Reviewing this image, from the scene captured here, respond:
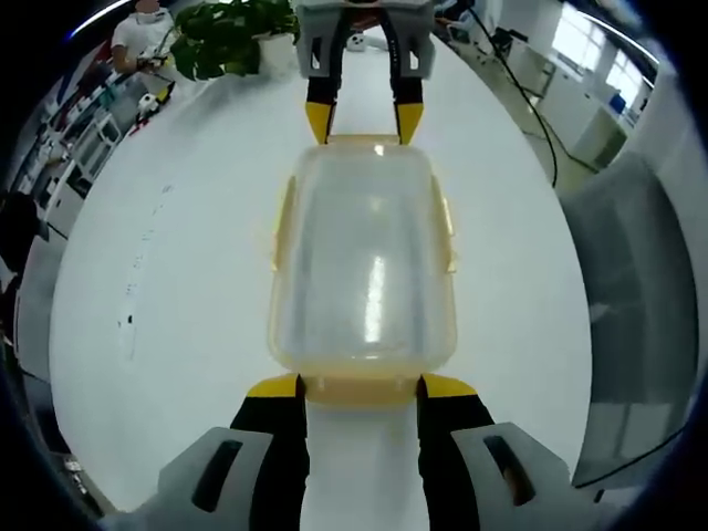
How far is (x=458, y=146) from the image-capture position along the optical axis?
0.28m

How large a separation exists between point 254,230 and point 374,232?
127mm

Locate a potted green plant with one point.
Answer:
(227,39)

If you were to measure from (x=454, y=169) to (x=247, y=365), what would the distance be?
1.028ft

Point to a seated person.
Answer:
(138, 33)

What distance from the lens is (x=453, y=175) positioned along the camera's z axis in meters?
0.26

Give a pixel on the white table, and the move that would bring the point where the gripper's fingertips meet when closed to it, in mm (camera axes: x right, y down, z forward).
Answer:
(166,277), offset (-229, -37, 86)

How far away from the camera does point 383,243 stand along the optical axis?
0.20 meters

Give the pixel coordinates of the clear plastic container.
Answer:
(363,260)

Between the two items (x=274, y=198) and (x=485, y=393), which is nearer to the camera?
(x=485, y=393)

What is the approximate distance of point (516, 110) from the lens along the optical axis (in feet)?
5.46

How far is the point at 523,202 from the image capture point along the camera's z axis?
0.24m

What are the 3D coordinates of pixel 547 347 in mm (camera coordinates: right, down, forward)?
(197, 86, 177)

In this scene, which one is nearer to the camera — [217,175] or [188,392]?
[188,392]

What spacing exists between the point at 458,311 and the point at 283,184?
23.1 centimetres

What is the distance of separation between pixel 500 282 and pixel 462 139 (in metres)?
0.22

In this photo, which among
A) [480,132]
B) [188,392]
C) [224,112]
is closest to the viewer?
[188,392]

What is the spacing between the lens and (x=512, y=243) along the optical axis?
0.22 meters

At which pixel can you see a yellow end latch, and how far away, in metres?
(360, 389), 0.106 metres

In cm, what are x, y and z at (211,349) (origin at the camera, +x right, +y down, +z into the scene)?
(-14.2, 8.0, 18.3)

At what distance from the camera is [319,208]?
0.21 m

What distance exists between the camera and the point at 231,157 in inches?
10.95
